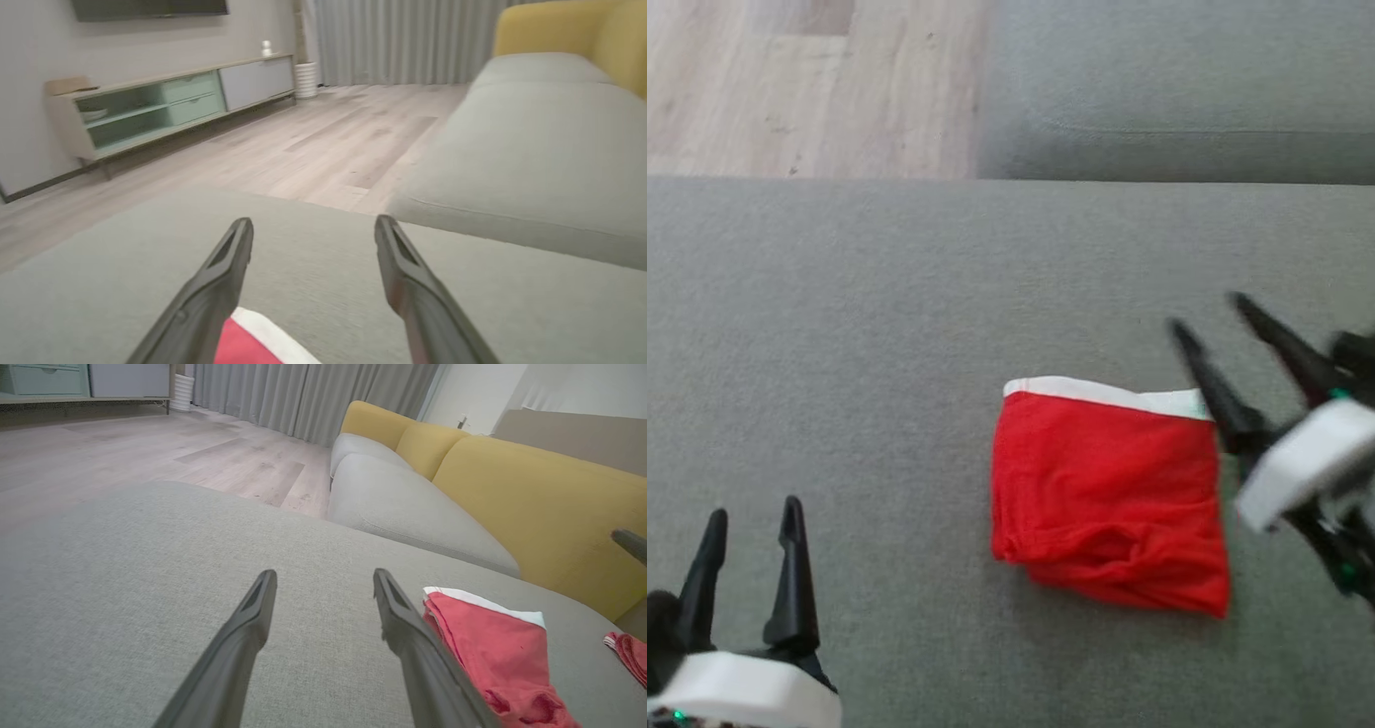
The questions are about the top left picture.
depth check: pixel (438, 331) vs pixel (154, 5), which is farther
Pixel (154, 5).
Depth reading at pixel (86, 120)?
1.71m.
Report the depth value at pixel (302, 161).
1.74m.
